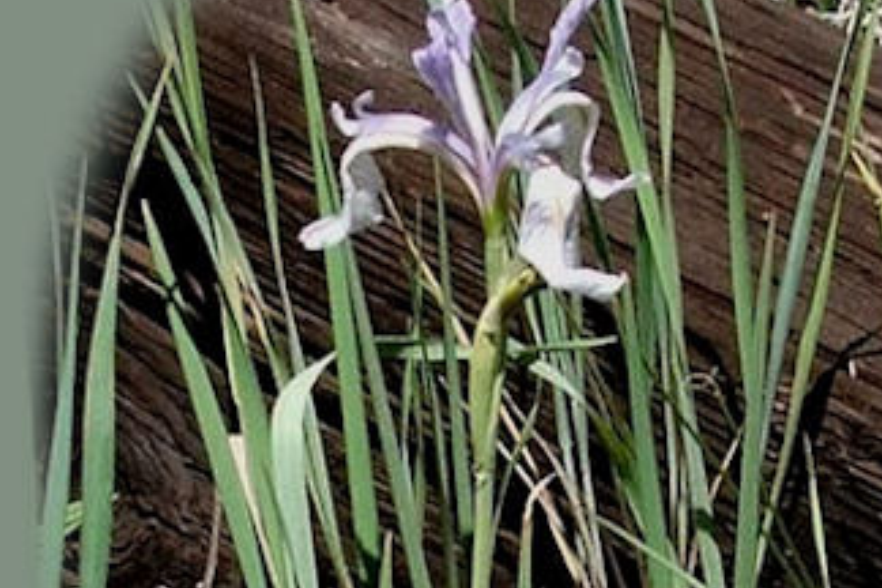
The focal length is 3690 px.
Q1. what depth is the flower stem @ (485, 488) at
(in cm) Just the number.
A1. 95.2

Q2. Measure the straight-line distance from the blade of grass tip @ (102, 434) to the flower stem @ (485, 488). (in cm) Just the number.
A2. 12.9

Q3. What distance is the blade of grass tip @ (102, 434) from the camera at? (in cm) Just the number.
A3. 102.1

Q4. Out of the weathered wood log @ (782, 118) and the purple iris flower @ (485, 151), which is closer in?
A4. purple iris flower

